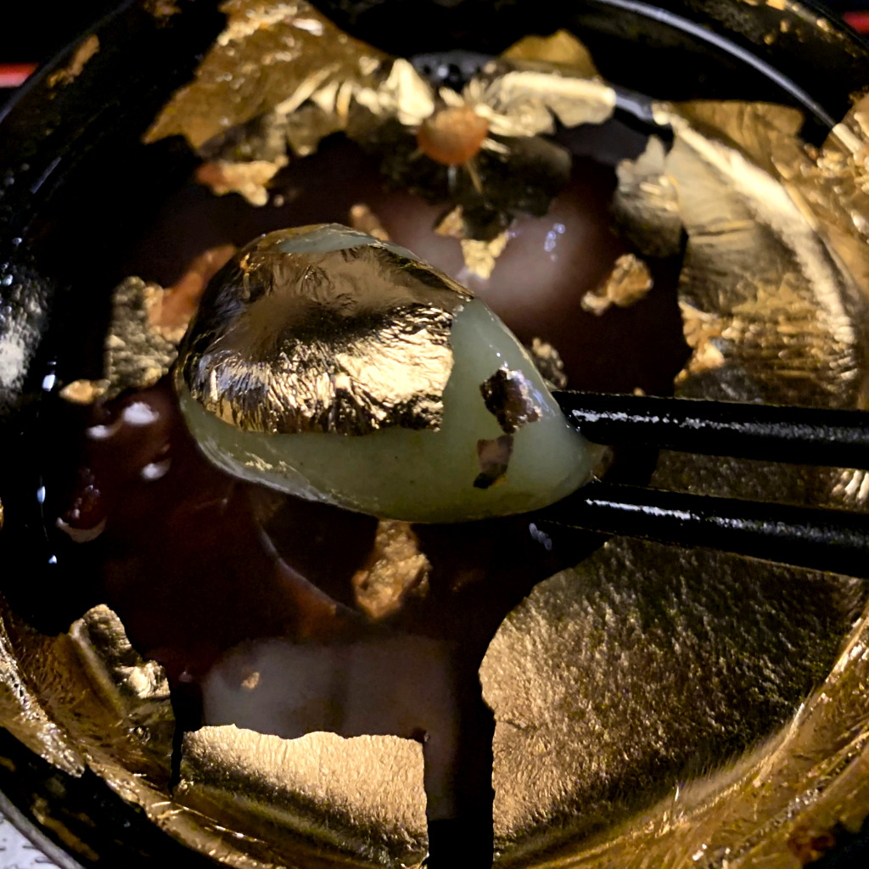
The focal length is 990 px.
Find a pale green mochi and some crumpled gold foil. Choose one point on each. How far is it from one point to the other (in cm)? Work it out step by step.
Pale green mochi: at (415, 451), depth ≈ 9.1 cm
Crumpled gold foil: at (324, 339), depth ≈ 8.9 cm
Gap across the image ≈ 1.3 cm
Depth gap = 9.1 − 8.9 = 0.2 cm
Distance = √(gap across the image² + depth gap²) = √(1.3² + 0.2²) = 1.3 cm
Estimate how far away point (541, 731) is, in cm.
10.3
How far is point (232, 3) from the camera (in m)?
0.12
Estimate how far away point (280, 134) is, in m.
0.13
